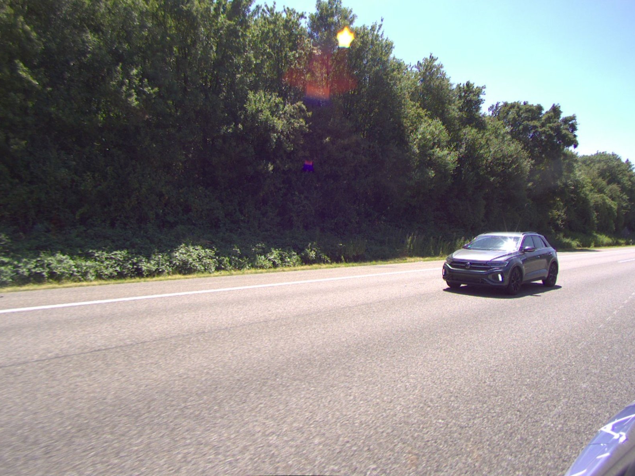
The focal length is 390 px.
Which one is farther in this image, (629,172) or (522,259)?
(629,172)

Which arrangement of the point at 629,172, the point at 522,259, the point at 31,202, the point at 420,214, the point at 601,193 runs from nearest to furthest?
the point at 522,259
the point at 31,202
the point at 420,214
the point at 601,193
the point at 629,172

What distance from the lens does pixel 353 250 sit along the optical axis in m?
20.9

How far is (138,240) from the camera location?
15.1 meters

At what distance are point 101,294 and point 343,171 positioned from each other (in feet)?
54.6

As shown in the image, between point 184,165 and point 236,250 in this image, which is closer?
point 236,250

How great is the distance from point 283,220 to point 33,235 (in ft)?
40.0

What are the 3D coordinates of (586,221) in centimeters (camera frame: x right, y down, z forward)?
(3808, -228, 5788)

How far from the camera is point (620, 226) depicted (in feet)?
240

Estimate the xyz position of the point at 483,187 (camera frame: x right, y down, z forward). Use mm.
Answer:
(15198, -4437, 36996)

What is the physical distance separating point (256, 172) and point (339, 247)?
621 cm

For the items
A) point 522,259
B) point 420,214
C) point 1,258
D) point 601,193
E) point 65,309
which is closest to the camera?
point 65,309

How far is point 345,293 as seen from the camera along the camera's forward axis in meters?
9.53

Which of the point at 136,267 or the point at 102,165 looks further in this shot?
the point at 102,165

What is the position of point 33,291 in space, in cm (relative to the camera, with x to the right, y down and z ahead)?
(-695, 126, 933)

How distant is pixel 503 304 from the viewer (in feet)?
27.5

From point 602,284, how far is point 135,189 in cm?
1701

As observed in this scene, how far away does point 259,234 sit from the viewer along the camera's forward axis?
2051 cm

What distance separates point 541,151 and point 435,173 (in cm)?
2271

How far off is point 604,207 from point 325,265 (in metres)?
64.1

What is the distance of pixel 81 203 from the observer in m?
15.0

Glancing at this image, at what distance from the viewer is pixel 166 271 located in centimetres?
1256

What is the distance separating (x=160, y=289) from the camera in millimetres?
9730
